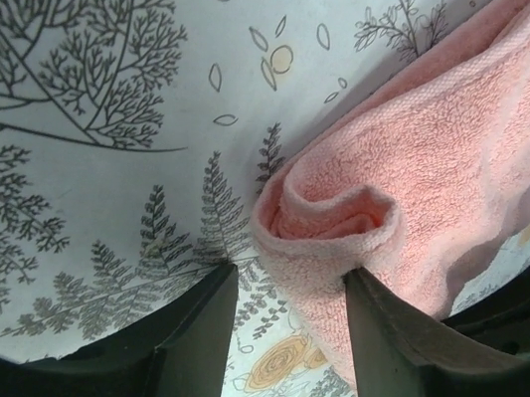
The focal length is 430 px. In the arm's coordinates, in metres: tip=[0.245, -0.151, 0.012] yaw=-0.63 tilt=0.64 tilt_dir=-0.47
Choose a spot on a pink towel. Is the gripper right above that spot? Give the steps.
Pink towel: at (430, 174)
Spot straight below the gripper: (288, 270)
Error right in the image ~ 0.063 m
Error up in the image ~ 0.015 m
Image right, in the arm's axes = (cos(yaw), sin(yaw)) = (cos(-0.63), sin(-0.63)) = (0.808, -0.589)
Image up, in the arm's axes = (-sin(yaw), cos(yaw)) = (0.589, 0.808)
Move = error right * image right + error up * image up = 0.063 * (0.808, -0.589) + 0.015 * (0.589, 0.808) = (0.060, -0.025) m
Target = tip + move = (0.245, -0.151) + (0.060, -0.025) = (0.305, -0.176) m
Distance to move = sqrt(0.060**2 + (-0.025)**2) = 0.065 m
Lined up (within 0.02 m)? 0.065 >= 0.02, so no
